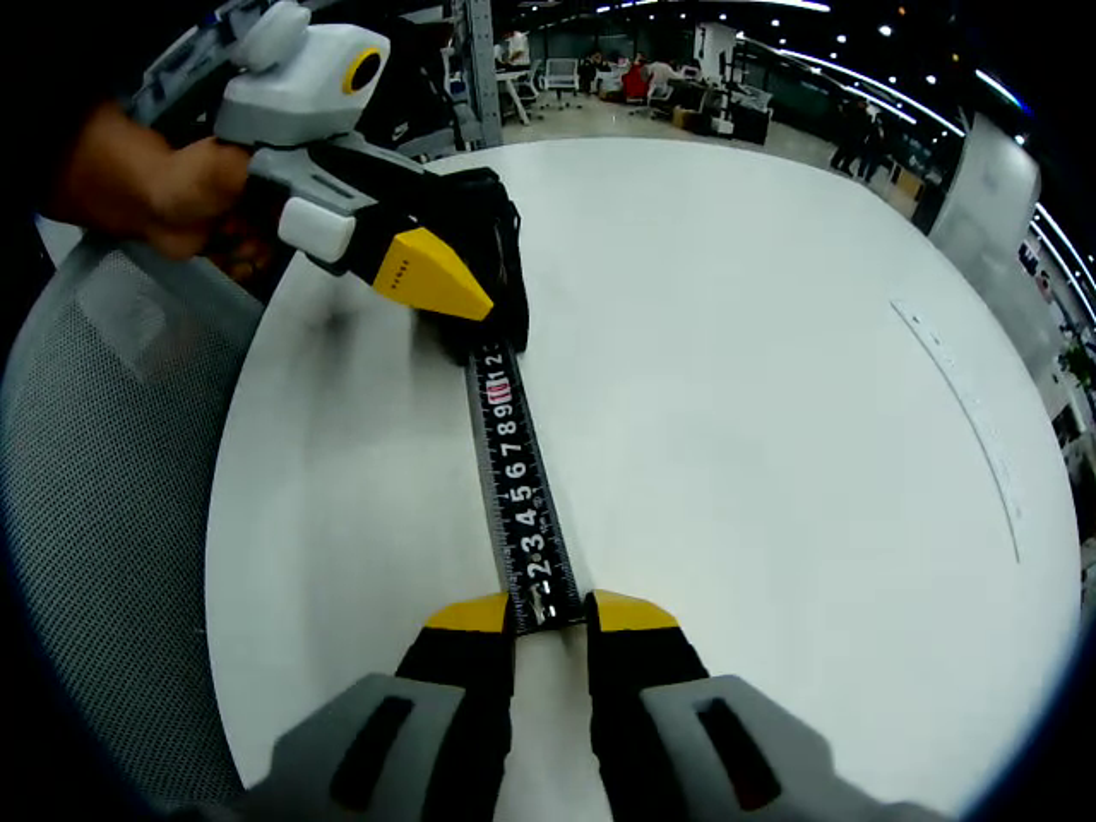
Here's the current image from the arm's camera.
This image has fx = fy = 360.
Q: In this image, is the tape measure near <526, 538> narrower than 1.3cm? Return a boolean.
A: False
